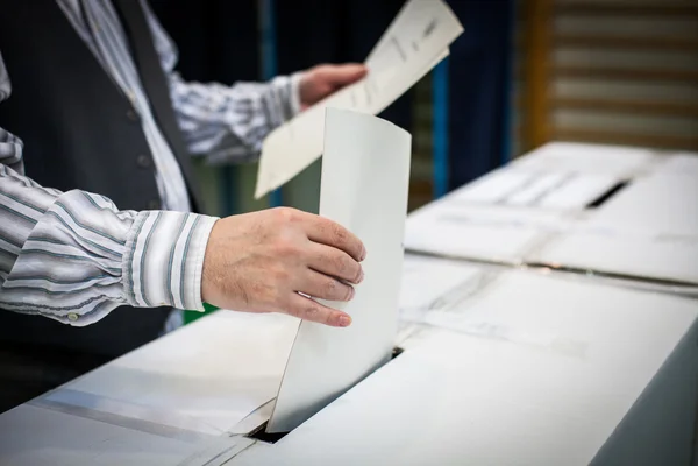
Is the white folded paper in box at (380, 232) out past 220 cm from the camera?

no

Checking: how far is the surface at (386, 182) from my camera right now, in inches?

38.4

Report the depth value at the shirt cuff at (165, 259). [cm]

92.8

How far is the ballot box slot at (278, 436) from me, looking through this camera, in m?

0.938

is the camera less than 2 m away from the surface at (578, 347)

yes

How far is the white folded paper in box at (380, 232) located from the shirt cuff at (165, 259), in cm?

16.9

